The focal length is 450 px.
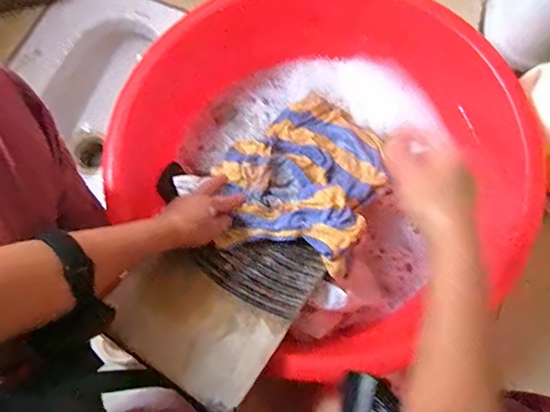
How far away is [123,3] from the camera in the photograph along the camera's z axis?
90.4 cm

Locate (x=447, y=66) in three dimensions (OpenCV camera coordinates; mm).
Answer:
(269, -219, 700)

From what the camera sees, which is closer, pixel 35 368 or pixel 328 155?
pixel 35 368

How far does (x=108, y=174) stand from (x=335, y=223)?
1.021 ft

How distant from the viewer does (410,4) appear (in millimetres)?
679

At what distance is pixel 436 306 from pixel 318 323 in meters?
0.334

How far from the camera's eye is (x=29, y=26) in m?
0.884

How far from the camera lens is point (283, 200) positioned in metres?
0.603

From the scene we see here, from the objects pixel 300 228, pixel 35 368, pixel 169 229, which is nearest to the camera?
pixel 35 368

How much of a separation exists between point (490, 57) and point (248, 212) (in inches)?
16.45

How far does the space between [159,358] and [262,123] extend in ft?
1.456

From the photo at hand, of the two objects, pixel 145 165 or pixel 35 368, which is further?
pixel 145 165

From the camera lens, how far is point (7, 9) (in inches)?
34.35

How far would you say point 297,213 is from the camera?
595mm

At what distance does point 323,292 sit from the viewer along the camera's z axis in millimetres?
593

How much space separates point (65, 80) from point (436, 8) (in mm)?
697

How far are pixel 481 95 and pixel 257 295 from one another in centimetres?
44.9

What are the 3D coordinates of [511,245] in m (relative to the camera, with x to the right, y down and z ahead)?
(0.305, 0.051, 0.578)

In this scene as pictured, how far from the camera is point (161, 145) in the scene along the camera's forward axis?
2.307 feet

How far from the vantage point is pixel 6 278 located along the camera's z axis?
1.161 feet

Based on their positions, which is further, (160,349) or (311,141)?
(311,141)

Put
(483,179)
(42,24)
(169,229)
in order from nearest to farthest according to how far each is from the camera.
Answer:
(169,229) → (483,179) → (42,24)

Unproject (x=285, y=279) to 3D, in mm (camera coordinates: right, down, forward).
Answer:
(13, 94, 573)
